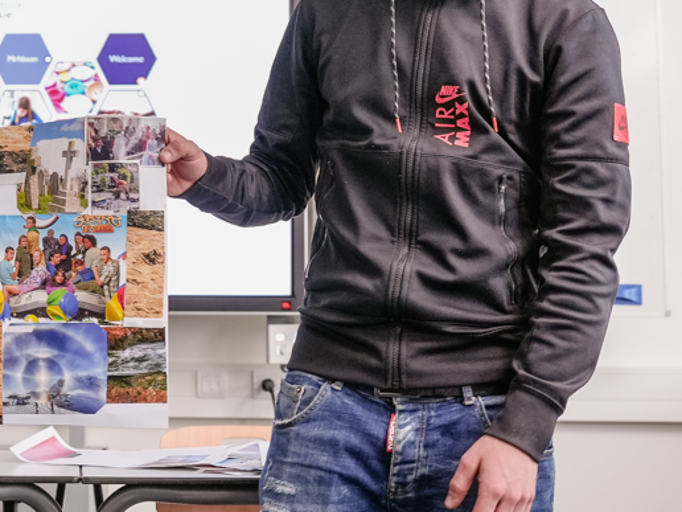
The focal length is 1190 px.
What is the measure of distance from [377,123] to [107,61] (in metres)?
2.01

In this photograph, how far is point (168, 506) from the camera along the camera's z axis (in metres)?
2.61

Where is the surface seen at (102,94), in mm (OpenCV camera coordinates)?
(-693, -470, 3411)

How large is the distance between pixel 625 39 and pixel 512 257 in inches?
90.1

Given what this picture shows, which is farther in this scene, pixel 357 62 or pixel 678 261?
pixel 678 261

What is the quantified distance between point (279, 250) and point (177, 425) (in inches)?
23.8

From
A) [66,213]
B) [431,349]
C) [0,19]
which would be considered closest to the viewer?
[431,349]

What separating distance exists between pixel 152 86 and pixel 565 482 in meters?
1.66

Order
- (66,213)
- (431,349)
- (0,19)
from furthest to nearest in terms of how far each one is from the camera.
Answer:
(0,19), (66,213), (431,349)

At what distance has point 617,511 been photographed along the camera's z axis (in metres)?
3.75

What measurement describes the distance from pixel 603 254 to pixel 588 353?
0.12 meters

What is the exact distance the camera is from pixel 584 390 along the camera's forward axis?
3649 millimetres

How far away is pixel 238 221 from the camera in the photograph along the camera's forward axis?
183cm

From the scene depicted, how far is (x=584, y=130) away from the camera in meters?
1.51

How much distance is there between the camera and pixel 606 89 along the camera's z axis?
5.04 feet

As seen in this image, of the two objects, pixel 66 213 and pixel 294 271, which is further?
pixel 294 271

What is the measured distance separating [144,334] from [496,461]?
24.9 inches

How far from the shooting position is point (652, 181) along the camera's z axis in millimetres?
3652

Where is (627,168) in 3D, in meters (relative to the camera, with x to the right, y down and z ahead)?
(0.34, -0.11, 1.54)

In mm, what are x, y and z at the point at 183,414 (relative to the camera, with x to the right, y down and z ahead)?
(-469, 467, 3543)

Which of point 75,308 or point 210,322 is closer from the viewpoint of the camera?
point 75,308

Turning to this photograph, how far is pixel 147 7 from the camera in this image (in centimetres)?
343

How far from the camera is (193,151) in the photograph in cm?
176
